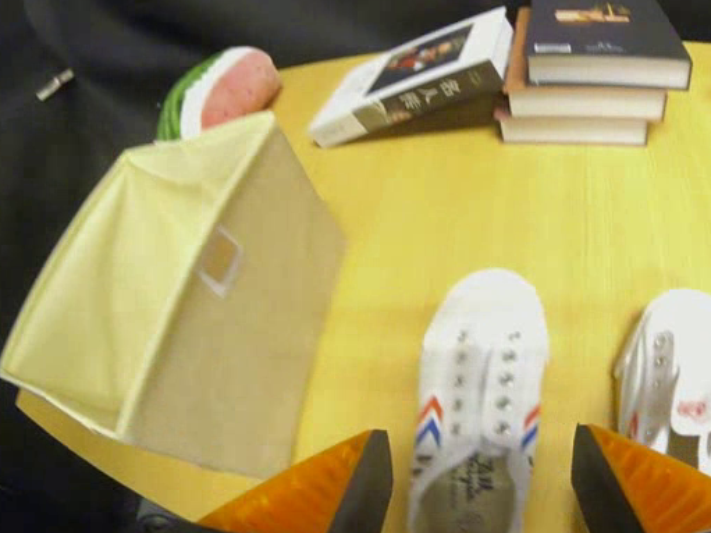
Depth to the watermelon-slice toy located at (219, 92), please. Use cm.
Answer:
~62.4 cm
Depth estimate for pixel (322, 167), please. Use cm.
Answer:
~57.2 cm
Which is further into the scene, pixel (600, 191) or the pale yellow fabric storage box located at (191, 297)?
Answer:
pixel (600, 191)
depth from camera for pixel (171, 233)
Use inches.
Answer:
~18.4 in
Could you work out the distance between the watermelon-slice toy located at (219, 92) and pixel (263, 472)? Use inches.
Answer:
~22.7 in
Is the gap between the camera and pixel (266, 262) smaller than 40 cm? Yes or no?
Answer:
yes
